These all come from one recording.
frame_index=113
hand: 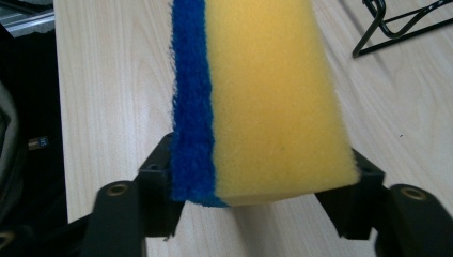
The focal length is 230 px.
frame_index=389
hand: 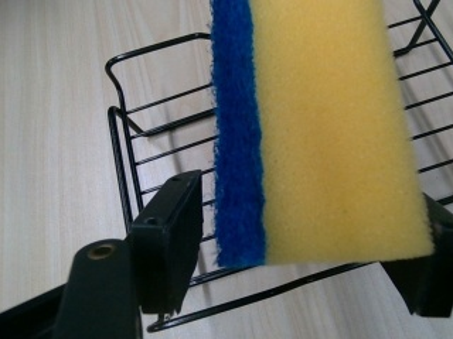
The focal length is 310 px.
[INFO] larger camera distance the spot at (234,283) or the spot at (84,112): the spot at (84,112)
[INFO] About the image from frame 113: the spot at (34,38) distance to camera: 0.326 m
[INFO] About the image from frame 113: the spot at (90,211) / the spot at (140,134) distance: 0.059 m
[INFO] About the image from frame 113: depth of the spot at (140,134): 0.165 m
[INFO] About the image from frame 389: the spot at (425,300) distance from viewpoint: 0.066 m
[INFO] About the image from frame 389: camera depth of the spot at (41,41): 0.278 m
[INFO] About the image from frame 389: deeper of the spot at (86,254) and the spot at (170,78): the spot at (170,78)
